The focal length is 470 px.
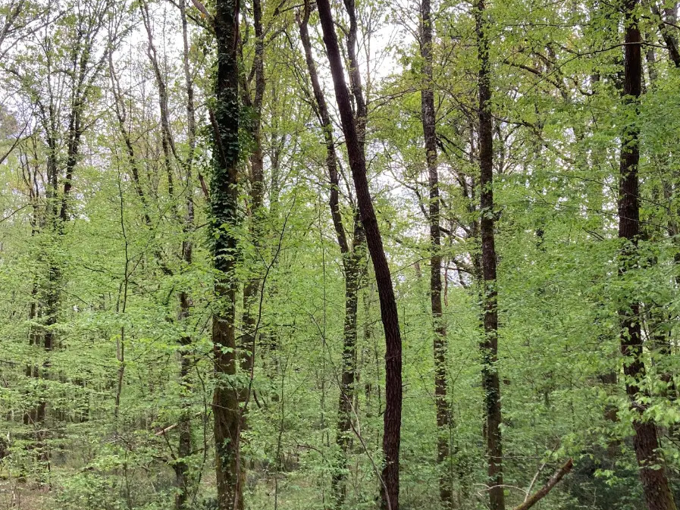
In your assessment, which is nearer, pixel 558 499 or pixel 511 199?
pixel 511 199

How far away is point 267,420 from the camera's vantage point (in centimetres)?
1001

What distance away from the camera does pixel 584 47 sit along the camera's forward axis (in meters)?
9.50

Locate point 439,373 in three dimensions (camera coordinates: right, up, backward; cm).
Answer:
(219, -264, -1012)

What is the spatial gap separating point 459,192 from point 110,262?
1040 centimetres

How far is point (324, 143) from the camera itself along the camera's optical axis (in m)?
10.3

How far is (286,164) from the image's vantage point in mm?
10692

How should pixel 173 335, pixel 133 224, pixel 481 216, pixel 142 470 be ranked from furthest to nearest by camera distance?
1. pixel 142 470
2. pixel 133 224
3. pixel 481 216
4. pixel 173 335

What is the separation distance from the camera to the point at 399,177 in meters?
15.6

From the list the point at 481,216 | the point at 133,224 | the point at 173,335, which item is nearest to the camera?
the point at 173,335

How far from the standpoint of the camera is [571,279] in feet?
23.8

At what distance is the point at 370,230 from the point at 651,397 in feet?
13.2

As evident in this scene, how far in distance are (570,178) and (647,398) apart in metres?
3.95

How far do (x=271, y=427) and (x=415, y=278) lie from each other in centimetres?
897

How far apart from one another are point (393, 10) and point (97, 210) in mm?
9670

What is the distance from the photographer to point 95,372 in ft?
34.8

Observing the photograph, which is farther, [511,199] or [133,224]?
[133,224]

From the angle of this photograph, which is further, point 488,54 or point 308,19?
point 308,19

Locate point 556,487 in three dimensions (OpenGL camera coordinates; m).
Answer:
(5.55, -5.96, -11.56)

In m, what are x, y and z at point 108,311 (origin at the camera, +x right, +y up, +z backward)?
(-3.87, -0.97, -7.74)

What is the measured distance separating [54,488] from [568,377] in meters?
13.7

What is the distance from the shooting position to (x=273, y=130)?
40.2ft

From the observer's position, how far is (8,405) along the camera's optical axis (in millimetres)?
13338
